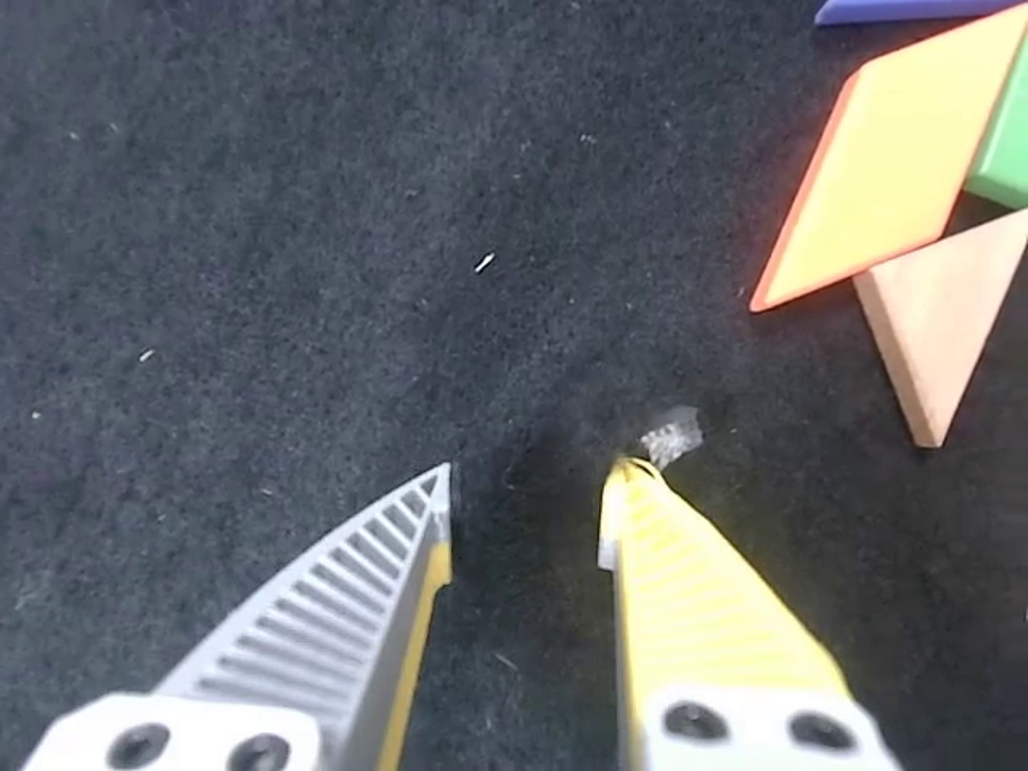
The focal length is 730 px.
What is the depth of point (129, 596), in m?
0.143
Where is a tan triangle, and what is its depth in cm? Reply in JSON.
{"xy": [929, 301], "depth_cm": 13.2}
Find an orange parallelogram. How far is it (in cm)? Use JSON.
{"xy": [908, 121], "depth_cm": 13.2}
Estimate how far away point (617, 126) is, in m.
0.144
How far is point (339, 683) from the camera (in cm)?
8.1
